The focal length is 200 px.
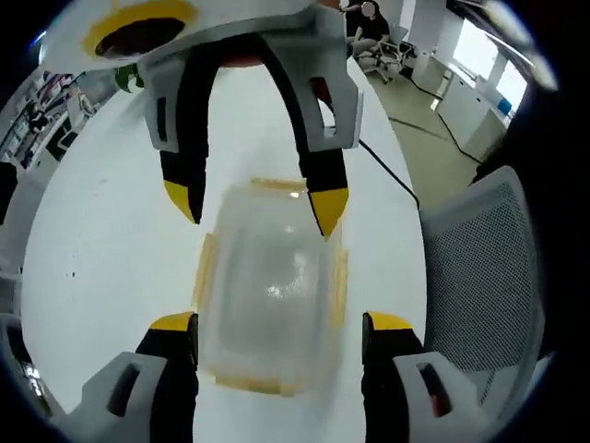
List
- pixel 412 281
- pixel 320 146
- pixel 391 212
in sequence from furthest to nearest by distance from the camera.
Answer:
pixel 391 212, pixel 412 281, pixel 320 146

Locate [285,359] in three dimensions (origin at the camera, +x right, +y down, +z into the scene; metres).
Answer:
(-0.005, 0.147, 0.175)

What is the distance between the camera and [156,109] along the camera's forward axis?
72mm

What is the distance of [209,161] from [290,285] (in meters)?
0.224

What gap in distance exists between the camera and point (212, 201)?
25.3cm

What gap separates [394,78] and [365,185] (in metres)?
3.383

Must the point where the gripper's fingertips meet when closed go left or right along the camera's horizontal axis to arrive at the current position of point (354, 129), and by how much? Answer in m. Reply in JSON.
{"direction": "right", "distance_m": 0.030}

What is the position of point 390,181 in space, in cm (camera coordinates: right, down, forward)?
(16.0, -6.7, 27.5)

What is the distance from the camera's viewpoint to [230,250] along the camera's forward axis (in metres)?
0.225

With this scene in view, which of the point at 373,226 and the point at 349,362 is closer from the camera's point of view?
the point at 349,362

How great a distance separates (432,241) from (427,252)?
20mm

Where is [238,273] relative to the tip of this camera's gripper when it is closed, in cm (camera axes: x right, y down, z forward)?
(-5.6, 0.7, 9.0)

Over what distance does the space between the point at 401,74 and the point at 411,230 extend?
3921mm

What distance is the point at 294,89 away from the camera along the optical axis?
2.40 inches

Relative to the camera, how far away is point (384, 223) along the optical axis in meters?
0.244

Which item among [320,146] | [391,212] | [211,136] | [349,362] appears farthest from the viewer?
[211,136]

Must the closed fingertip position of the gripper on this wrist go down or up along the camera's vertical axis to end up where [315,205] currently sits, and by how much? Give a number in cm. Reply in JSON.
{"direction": "up", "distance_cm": 6.0}

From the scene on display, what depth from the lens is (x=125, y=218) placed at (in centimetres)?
24.1

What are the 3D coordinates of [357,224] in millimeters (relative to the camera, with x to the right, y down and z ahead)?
(87, 1, 243)

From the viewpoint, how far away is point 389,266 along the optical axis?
220 millimetres

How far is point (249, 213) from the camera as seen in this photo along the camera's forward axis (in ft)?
0.809

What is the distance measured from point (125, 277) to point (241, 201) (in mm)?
211

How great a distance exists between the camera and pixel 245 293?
0.205 meters

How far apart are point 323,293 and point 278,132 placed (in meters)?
0.264

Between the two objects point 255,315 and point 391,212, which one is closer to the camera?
point 255,315

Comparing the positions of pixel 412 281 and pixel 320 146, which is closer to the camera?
pixel 320 146

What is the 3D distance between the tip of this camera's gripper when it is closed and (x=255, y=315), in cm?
9.3
